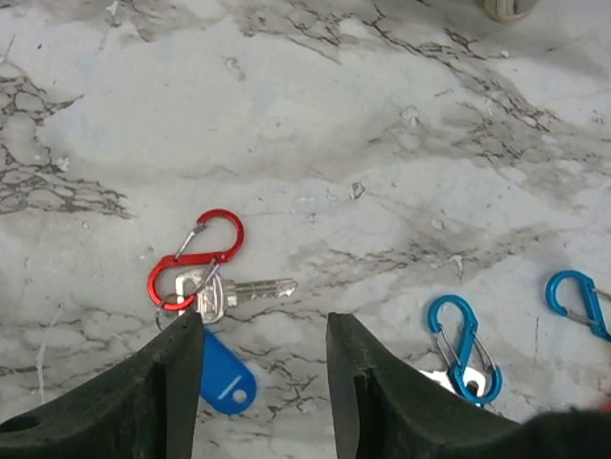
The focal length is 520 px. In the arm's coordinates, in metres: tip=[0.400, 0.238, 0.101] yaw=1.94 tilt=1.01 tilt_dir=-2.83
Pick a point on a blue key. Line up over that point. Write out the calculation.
Blue key: at (228, 382)
Spot straight below the gripper: (252, 324)
Gap right in the picture ≈ -0.011 m
Gap up in the picture ≈ -0.025 m
Picture right, in the arm's axes = (cos(yaw), sin(yaw)) = (cos(1.94), sin(1.94)) = (-0.361, 0.933)
Picture up, in the arm's axes = (-sin(yaw), cos(yaw)) = (-0.933, -0.361)
Move = gap right × picture right + gap up × picture up = -0.011 × (-0.361, 0.933) + (-0.025) × (-0.933, -0.361) = (0.027, -0.001) m
Goal = tip + move = (0.400, 0.238) + (0.027, -0.001) = (0.427, 0.237) m
Distance to move = √(0.027² + (-0.001)²) = 0.027 m
Lined up before the move (within 0.02 m)? 0.027 ≥ 0.02, so no
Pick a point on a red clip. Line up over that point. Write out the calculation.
Red clip: at (177, 259)
Spot straight below the gripper: (252, 324)
Gap right in the picture ≈ -0.032 m
Gap up in the picture ≈ 0.027 m
Picture right, in the arm's axes = (cos(yaw), sin(yaw)) = (cos(1.94), sin(1.94)) = (-0.361, 0.933)
Picture up, in the arm's axes = (-sin(yaw), cos(yaw)) = (-0.933, -0.361)
Move = gap right × picture right + gap up × picture up = -0.032 × (-0.361, 0.933) + 0.027 × (-0.933, -0.361) = (-0.014, -0.040) m
Goal = tip + move = (0.400, 0.238) + (-0.014, -0.040) = (0.386, 0.198) m
Distance to move = √((-0.014)² + (-0.040)²) = 0.042 m
Lined up before the move (within 0.02 m)? 0.042 ≥ 0.02, so no
